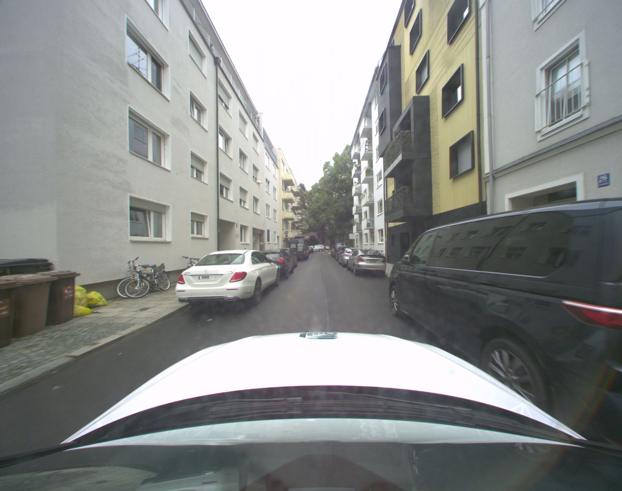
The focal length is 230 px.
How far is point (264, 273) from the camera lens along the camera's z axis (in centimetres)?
689

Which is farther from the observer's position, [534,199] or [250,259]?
[534,199]

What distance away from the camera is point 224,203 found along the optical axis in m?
14.5

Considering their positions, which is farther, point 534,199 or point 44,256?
point 534,199

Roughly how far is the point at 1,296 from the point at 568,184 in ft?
37.9

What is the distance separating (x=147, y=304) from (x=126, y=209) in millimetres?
3195

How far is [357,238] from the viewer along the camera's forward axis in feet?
122

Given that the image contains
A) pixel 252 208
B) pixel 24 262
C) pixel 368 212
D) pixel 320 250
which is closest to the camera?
pixel 24 262

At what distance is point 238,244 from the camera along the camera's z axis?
1658 centimetres

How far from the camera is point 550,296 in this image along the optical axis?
1.76 metres

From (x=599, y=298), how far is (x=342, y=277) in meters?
9.87

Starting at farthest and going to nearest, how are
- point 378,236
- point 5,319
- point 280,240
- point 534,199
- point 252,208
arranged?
point 280,240 → point 378,236 → point 252,208 → point 534,199 → point 5,319

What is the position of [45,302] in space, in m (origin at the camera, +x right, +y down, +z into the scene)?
(-5.12, 1.10, 4.41)

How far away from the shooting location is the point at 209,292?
528 centimetres

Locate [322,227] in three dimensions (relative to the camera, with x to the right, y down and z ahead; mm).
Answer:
(2317, -5297, 75901)

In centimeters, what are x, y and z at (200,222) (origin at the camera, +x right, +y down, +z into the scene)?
(-603, -111, 1225)

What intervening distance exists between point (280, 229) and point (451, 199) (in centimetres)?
2434

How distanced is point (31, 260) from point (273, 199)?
932 inches

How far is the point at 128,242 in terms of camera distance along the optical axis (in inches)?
289

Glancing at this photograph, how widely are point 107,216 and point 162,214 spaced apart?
2.69m

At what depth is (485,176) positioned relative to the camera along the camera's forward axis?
7.98m

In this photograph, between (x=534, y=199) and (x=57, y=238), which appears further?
(x=534, y=199)

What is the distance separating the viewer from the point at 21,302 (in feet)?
13.1
